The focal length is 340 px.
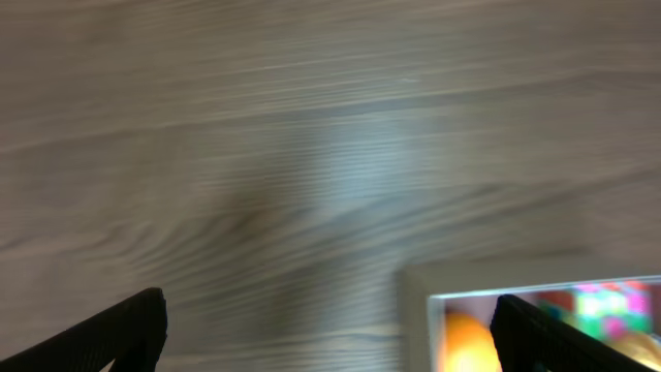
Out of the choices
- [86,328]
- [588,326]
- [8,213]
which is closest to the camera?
[86,328]

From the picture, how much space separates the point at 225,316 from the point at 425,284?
18.4 cm

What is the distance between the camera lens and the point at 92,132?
0.308m

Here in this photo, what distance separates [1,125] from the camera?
30.4cm

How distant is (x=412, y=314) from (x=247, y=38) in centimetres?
29.2

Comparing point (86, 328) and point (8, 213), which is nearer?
point (86, 328)

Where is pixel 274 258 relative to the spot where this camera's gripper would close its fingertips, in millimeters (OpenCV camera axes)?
(-53, 33, 218)

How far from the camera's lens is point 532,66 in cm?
32.8

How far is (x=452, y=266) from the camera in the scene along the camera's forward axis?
31.3 cm

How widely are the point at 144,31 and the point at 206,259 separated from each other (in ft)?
0.727

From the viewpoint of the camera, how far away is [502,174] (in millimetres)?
325

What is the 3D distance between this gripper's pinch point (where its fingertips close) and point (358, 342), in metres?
0.249

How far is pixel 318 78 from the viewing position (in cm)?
31.8

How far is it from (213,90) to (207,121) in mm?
30

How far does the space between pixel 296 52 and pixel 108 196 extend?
0.724ft

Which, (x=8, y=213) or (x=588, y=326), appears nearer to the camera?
(x=588, y=326)

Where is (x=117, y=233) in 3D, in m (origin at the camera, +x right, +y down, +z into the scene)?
(-0.199, 0.042, 0.307)

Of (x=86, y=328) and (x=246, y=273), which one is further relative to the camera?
(x=246, y=273)

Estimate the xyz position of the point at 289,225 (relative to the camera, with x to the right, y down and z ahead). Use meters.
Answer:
(-0.040, 0.036, 0.315)

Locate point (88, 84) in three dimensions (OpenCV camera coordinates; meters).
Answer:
(-0.227, -0.096, 0.309)

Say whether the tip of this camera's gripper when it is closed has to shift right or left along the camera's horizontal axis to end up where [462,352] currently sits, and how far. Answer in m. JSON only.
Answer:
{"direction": "right", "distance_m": 0.102}

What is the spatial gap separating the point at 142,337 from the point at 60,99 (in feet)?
1.068

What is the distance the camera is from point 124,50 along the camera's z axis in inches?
12.23

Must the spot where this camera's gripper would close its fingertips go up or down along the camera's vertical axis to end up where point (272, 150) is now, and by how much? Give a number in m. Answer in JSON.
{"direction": "up", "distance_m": 0.068}

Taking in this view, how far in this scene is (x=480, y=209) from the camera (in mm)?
323

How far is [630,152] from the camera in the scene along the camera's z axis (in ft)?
1.086

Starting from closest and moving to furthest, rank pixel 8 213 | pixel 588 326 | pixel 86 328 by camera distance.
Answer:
1. pixel 86 328
2. pixel 588 326
3. pixel 8 213
